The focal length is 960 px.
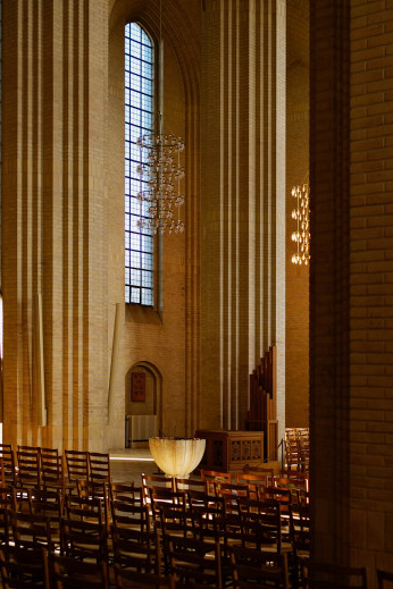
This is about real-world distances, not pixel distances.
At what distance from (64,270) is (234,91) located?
6776 mm

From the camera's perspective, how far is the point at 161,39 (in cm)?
2980

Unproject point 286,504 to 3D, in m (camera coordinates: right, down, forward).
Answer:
(0.95, 2.22, 10.21)

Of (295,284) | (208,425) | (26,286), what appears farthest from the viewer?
(295,284)

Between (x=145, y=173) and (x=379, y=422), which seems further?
(x=145, y=173)

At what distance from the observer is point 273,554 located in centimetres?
686

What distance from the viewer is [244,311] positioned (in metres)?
21.6

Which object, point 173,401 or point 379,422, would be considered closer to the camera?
point 379,422

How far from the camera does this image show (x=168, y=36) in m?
31.2

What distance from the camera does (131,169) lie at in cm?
3015

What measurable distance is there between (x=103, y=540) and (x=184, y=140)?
25487mm

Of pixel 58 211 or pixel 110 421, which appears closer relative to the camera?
pixel 58 211

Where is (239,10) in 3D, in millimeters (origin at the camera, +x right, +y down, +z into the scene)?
(972, -6479, 21807)

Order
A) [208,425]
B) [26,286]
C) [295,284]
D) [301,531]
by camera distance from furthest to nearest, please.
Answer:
1. [295,284]
2. [208,425]
3. [26,286]
4. [301,531]

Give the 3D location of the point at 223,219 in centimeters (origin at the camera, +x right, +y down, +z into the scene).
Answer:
(60, -168, 2156)

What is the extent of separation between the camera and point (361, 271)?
7.03 metres

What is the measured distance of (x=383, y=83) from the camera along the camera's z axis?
6.94 m

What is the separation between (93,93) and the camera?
17.7 meters

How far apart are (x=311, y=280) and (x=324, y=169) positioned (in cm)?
88

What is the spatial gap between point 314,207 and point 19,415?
35.6 ft

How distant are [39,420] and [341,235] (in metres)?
10.8

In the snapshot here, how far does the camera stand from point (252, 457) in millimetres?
18917

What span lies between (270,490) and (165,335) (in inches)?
781
